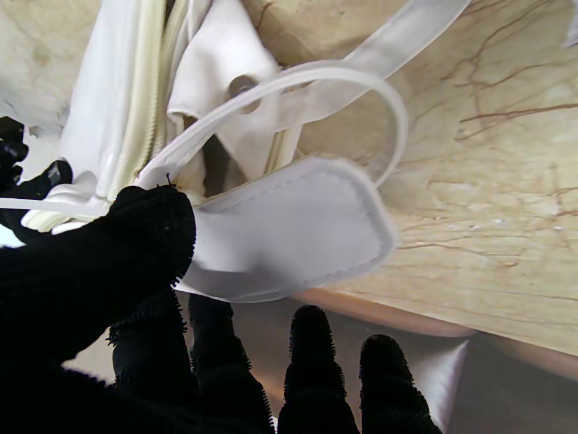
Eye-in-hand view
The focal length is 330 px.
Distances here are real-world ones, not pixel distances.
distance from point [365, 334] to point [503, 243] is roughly 287 millimeters
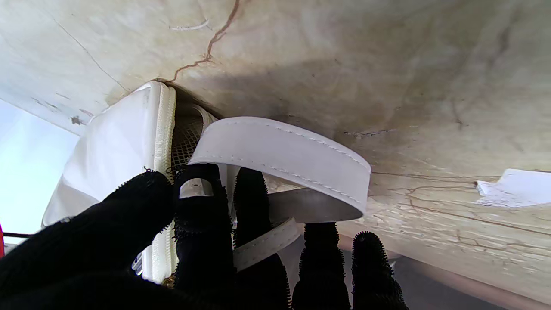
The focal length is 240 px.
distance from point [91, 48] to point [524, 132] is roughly 194 millimeters
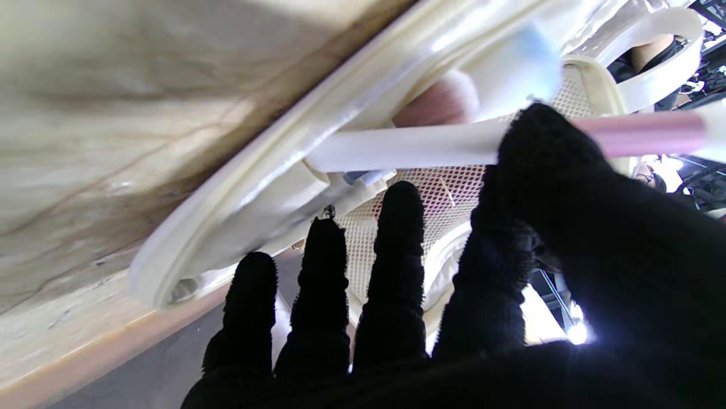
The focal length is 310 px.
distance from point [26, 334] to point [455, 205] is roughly 254 millimeters
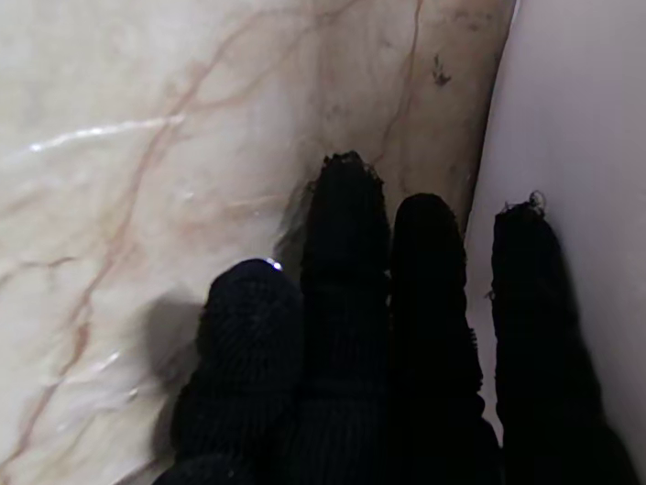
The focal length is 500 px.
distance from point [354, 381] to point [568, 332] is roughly 44 millimeters
